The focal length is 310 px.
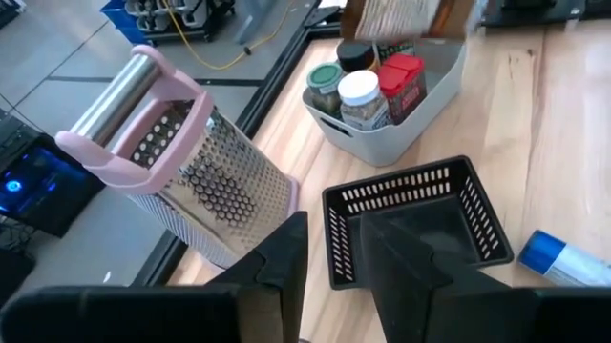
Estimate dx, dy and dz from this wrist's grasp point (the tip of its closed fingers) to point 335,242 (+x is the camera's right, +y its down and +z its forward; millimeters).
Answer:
(19, 52, 212)

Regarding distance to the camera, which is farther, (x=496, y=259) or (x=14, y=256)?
(x=14, y=256)

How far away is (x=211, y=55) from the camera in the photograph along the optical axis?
2.591 meters

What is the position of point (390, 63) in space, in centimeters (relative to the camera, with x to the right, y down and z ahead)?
(10.1, -13.6, 37.7)

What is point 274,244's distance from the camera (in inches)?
3.10

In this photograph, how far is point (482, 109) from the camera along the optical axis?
1.308ft

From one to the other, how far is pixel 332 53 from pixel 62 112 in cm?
325.0

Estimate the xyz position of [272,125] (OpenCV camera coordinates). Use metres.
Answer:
(-0.060, -0.083, 0.525)

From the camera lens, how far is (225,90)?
7.306 ft

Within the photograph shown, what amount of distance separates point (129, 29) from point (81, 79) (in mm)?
718

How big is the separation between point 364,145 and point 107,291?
0.349 m

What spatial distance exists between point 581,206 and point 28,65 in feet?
16.395

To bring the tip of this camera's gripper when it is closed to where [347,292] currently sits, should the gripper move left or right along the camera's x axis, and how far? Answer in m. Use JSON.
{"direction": "right", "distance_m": 0.032}

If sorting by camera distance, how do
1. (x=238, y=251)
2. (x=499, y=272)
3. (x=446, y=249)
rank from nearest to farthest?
(x=499, y=272) → (x=446, y=249) → (x=238, y=251)

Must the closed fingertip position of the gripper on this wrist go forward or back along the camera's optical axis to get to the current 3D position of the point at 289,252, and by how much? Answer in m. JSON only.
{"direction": "back", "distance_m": 0.036}

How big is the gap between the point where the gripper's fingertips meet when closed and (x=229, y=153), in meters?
0.231

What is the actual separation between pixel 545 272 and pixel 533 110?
0.684 ft

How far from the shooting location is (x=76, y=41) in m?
3.685

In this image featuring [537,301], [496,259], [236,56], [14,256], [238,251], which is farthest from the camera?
[236,56]

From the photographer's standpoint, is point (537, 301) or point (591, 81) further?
point (591, 81)

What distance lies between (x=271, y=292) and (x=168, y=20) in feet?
10.611

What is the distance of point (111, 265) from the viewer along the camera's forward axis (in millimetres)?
1643

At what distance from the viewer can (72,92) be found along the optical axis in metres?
3.027

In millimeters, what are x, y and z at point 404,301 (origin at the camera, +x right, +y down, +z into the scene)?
(22, 29, 70)

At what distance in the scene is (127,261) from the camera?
162.1 cm

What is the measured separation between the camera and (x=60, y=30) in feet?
12.747

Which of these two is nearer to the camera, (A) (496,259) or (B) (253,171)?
(A) (496,259)
